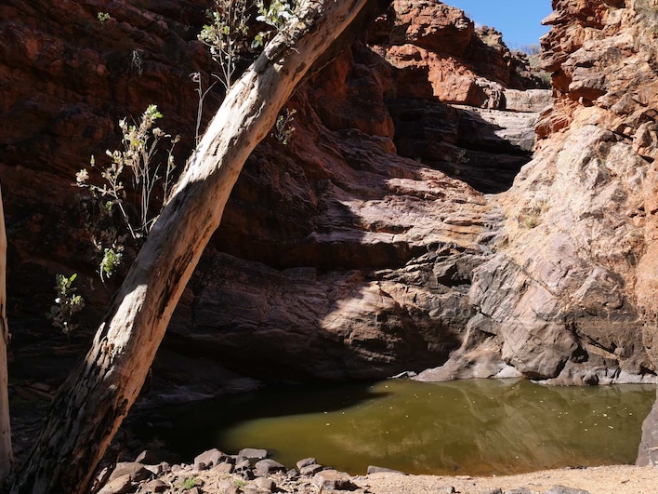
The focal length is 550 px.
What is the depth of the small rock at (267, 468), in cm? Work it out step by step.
Opposite edges: (254, 473), (282, 464)
Real size ~ 34.0 cm
Apparent size = sqrt((282 - 254)**2 + (473 - 464)**2) = 29 px
Depth = focal length * real size / apparent size = 550 * 34.0 / 29 = 644.8 cm
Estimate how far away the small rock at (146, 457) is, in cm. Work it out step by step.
Opposite edges: (134, 460), (161, 459)
Real size ~ 32.2 cm
Apparent size = sqrt((161 - 134)**2 + (460 - 459)**2) = 27 px
Depth = focal length * real size / apparent size = 550 * 32.2 / 27 = 655.9 cm
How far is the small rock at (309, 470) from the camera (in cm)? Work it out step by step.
Opposite edges: (299, 473), (322, 467)
Real size ~ 27.6 cm
Apparent size = sqrt((322 - 299)**2 + (473 - 467)**2) = 24 px
Depth = focal length * real size / apparent size = 550 * 27.6 / 24 = 632.5 cm
